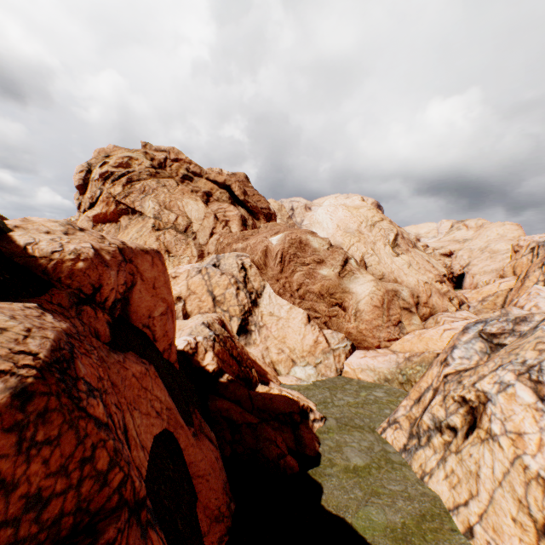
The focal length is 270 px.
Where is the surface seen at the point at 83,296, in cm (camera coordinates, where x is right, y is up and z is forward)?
(-432, -56, 624)

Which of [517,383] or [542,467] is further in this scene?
[517,383]

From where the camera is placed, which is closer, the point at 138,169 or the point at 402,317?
the point at 402,317

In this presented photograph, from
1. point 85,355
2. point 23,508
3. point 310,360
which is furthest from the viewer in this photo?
point 310,360

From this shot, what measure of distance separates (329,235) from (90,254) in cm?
3397

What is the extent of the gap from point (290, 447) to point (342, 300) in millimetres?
16827

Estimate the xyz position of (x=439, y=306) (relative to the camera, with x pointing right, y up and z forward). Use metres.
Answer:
(18.95, -3.91, 30.86)

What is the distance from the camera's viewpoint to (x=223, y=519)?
24.7ft

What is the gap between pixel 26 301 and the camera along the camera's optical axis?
15.2 feet

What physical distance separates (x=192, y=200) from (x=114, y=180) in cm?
1045

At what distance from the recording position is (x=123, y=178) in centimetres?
3716

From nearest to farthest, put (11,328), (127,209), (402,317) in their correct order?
(11,328), (402,317), (127,209)

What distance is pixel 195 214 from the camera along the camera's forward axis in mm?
38750

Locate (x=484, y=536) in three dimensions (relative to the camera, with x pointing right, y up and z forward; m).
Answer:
(6.52, -8.14, 8.39)

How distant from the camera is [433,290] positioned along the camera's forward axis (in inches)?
1228

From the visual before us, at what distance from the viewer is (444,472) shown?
34.7 ft

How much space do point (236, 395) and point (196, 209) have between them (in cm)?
2994

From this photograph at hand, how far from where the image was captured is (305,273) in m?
28.4

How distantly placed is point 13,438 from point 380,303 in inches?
1099

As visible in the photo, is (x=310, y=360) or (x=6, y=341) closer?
(x=6, y=341)

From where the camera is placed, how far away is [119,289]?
7512mm

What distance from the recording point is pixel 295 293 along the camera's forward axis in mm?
28328

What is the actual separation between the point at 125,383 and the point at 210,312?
21879 mm
